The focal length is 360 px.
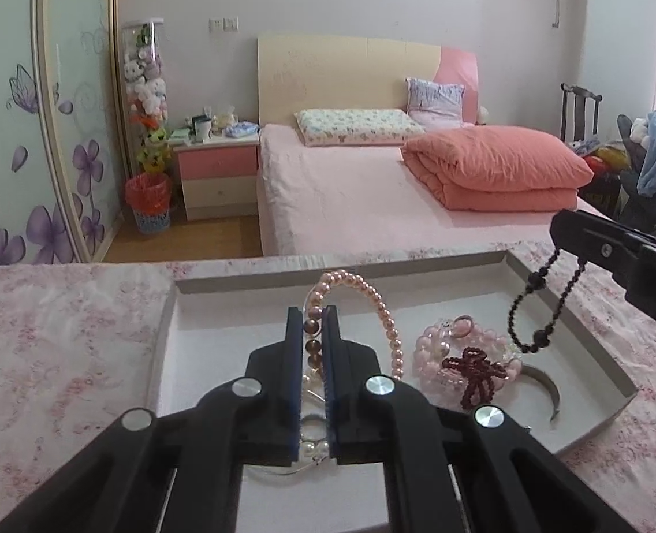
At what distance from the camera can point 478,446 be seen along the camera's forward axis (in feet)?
0.214

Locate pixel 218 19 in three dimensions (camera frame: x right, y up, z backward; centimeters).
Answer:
(-63.2, 142.5, -163.1)

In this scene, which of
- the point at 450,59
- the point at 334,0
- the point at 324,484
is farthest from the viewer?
the point at 450,59

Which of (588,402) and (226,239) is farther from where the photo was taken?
(226,239)

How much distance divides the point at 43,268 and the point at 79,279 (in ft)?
0.242

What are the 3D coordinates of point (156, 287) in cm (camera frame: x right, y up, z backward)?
(-16.7, -2.4, -31.9)

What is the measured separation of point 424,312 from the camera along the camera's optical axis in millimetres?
307

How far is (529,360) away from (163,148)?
1996mm

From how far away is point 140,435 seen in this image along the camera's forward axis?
0.063 meters

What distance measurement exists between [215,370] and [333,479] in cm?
11.6

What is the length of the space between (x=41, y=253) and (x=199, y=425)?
1.451 m

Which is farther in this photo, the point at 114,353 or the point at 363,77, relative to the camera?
the point at 363,77

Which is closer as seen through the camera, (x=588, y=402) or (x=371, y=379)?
(x=371, y=379)

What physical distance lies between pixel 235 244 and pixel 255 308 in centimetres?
153.6

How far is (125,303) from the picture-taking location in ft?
0.969

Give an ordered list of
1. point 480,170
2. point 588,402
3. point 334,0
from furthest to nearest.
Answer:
point 334,0 → point 480,170 → point 588,402

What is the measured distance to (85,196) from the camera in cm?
140.4

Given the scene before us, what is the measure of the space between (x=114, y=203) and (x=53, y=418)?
1.951m

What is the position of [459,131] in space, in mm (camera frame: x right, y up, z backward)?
(537, 530, -1291)

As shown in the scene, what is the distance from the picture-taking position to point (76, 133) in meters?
1.258

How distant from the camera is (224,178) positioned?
6.019ft

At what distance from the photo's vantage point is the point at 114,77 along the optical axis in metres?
1.589

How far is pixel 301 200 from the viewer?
3.970ft
